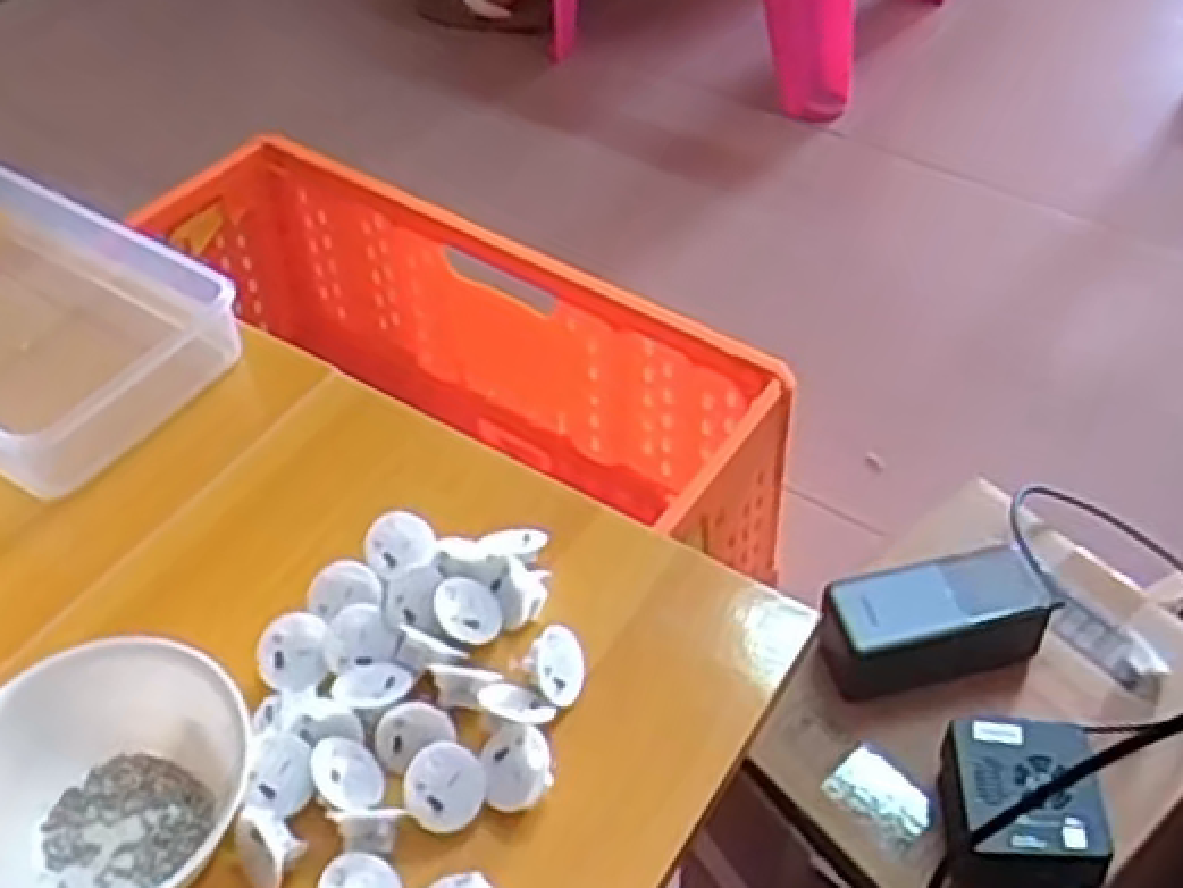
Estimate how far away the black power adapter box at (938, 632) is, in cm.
79.2
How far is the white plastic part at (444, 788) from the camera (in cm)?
53.3
